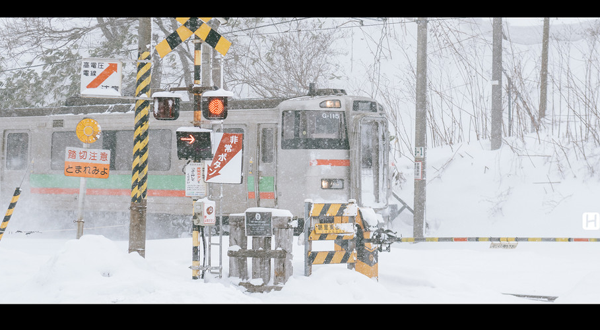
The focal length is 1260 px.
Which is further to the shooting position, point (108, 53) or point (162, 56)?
point (108, 53)

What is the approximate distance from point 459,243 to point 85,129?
904cm

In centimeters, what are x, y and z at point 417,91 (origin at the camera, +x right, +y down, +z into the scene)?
(264, -166, 2839)

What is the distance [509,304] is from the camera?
47.5ft

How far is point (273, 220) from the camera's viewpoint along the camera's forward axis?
1570cm

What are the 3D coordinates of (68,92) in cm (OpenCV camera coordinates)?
(-810, -255, 4442)

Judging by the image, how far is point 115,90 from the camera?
60.8 feet

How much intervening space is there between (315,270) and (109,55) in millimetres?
26722

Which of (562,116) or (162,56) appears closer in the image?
(162,56)

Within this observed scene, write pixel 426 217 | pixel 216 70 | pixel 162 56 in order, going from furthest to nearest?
pixel 426 217
pixel 216 70
pixel 162 56

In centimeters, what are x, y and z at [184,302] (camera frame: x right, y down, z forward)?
(-116, 138, 1274)

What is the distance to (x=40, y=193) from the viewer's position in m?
33.2

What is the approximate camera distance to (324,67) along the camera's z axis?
47419 mm

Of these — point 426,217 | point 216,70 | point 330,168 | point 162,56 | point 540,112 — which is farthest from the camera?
point 540,112

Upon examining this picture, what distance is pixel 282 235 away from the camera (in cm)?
1569

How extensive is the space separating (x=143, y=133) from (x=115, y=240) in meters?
12.0

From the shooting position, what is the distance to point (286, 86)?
42.8 m

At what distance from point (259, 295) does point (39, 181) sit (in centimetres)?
1931

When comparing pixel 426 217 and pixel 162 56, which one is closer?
pixel 162 56

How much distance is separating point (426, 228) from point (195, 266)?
16.2 metres

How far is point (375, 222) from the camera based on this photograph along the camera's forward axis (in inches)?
660

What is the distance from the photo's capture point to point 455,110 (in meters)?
76.5

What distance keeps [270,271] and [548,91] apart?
155 feet
